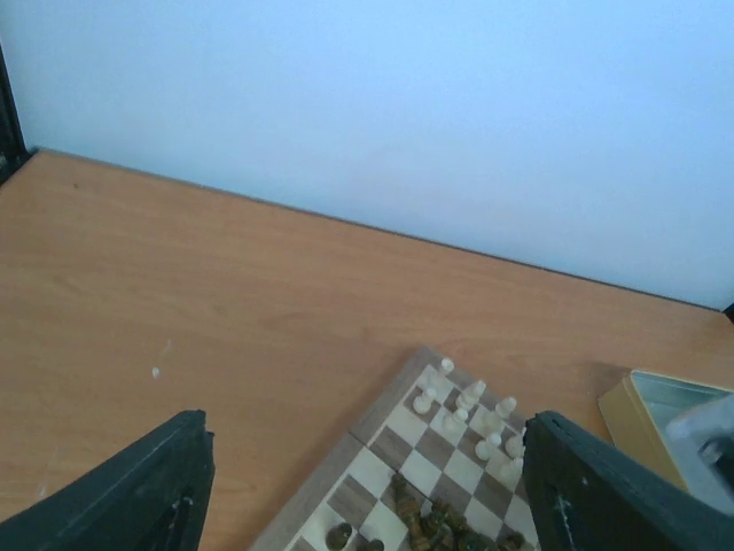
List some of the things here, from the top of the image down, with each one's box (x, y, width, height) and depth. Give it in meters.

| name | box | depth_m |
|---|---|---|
| wooden chessboard | [250, 348, 287, 203] | 0.352 |
| beige open box | [599, 371, 134, 120] | 0.481 |
| white chess piece | [455, 380, 31, 31] | 0.422 |
| white chess piece | [413, 386, 24, 28] | 0.419 |
| white chess piece | [495, 397, 22, 22] | 0.415 |
| white chess piece | [444, 409, 24, 24] | 0.407 |
| white chess piece | [505, 429, 20, 30] | 0.414 |
| white chess piece | [475, 433, 26, 27] | 0.403 |
| white chess piece | [499, 458, 25, 29] | 0.395 |
| dark brown chess piece | [391, 473, 40, 78] | 0.338 |
| dark brown chess piece | [421, 498, 33, 53] | 0.328 |

